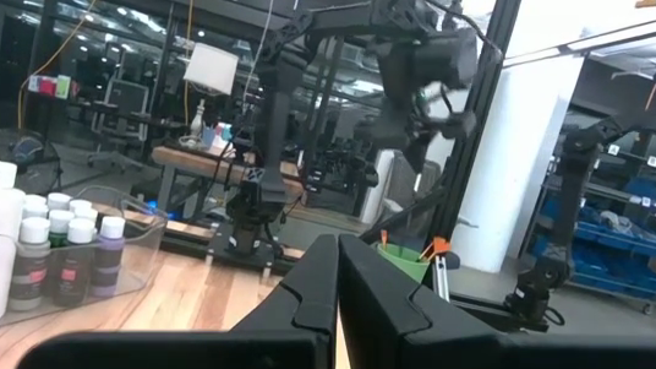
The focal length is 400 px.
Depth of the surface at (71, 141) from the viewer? 373.5cm
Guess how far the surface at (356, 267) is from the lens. 8.4cm
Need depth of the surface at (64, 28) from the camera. 361.3cm
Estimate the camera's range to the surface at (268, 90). 70.5cm
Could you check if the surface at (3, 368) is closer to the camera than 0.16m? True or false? false
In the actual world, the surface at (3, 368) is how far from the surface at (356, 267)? 42.2cm
